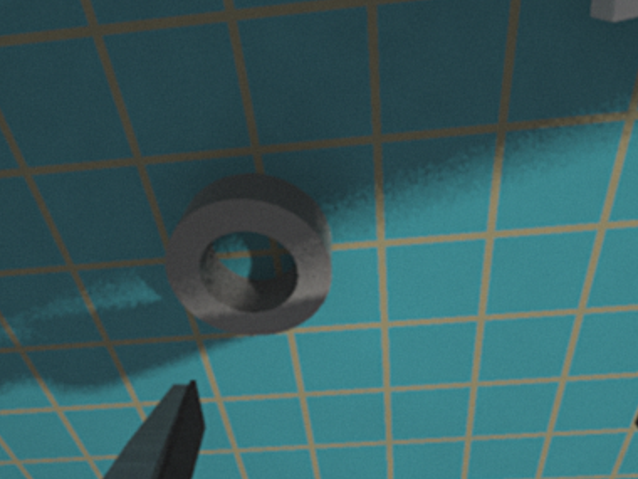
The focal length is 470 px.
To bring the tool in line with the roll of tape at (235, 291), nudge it left.
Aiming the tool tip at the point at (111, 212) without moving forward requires 94 mm to the left and 8 mm up.
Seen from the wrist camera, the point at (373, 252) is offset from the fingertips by 3 mm to the left.
